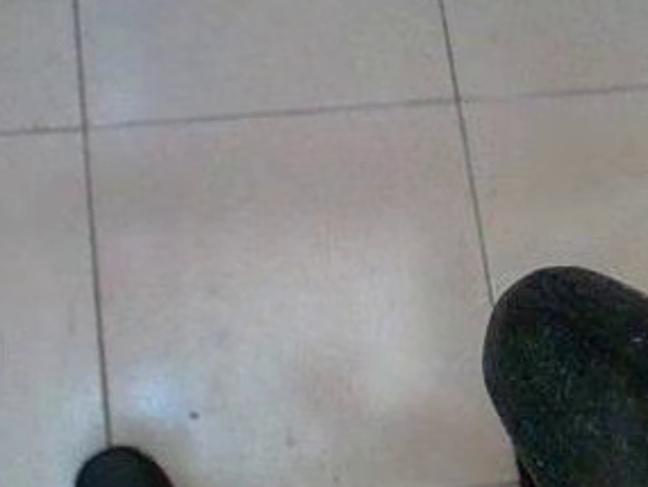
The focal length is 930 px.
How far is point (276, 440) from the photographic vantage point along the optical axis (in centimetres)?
66.6

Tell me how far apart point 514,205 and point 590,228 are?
2.40 inches

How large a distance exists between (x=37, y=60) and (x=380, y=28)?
0.269 meters

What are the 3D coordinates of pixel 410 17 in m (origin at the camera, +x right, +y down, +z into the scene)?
(0.066, -0.179, 0.737)

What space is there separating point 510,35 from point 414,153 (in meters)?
0.129

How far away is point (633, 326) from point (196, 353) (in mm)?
594

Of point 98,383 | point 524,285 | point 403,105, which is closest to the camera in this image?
point 524,285

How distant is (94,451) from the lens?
2.107 feet

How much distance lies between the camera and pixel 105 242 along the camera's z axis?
0.663m

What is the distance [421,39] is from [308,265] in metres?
0.202

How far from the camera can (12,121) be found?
66.3 cm

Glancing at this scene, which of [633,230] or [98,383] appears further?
[633,230]

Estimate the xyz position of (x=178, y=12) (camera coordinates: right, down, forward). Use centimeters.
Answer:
(-11.4, -18.1, 70.4)

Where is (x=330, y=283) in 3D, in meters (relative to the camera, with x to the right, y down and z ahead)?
(0.003, 0.029, 0.692)

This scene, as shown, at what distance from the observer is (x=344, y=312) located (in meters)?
0.691

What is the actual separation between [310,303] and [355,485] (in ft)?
0.445

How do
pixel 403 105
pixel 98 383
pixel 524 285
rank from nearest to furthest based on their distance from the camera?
1. pixel 524 285
2. pixel 98 383
3. pixel 403 105

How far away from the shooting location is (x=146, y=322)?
661mm

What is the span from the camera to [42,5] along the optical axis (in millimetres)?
683

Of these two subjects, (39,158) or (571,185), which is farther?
(571,185)

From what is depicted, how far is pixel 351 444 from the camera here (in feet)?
2.226

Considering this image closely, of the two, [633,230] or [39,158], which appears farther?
[633,230]

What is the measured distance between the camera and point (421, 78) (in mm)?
732
